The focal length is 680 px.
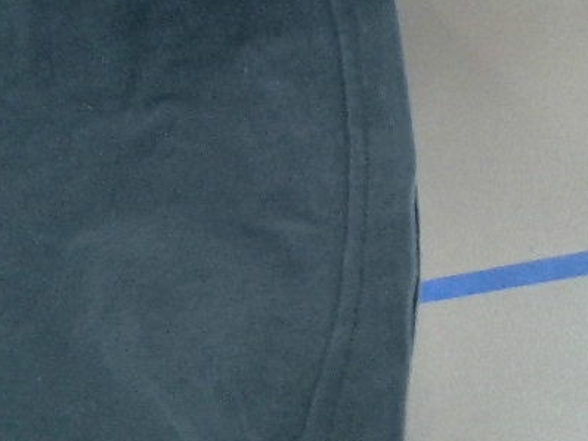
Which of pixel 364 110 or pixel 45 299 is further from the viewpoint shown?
pixel 45 299

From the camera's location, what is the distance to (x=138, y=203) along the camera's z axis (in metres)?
0.258

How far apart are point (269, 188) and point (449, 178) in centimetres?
7.0

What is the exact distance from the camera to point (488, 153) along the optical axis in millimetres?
258

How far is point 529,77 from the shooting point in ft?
0.805

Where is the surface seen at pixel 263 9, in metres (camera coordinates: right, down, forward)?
(-0.011, -0.074, 0.240)

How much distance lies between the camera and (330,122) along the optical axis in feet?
0.814

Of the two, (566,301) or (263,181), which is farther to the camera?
(566,301)

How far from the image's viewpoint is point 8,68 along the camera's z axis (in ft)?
0.870

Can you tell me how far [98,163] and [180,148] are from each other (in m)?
0.035

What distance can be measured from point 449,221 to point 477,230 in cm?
1.1

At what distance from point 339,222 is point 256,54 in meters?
0.068

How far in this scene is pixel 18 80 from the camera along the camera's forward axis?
0.265m

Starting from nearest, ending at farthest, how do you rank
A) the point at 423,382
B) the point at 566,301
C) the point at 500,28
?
the point at 500,28 < the point at 566,301 < the point at 423,382

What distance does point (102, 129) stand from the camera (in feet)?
0.856

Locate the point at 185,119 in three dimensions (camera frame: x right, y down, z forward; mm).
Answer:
(-40, -38, 252)

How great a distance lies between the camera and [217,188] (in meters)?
0.251

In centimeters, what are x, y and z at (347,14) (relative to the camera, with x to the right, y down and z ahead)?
(1.9, -7.3, 24.2)

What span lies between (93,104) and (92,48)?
0.021 metres

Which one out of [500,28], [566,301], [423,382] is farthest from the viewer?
[423,382]

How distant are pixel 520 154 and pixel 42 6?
0.188m

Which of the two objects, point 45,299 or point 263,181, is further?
point 45,299

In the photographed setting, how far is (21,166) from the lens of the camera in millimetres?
271
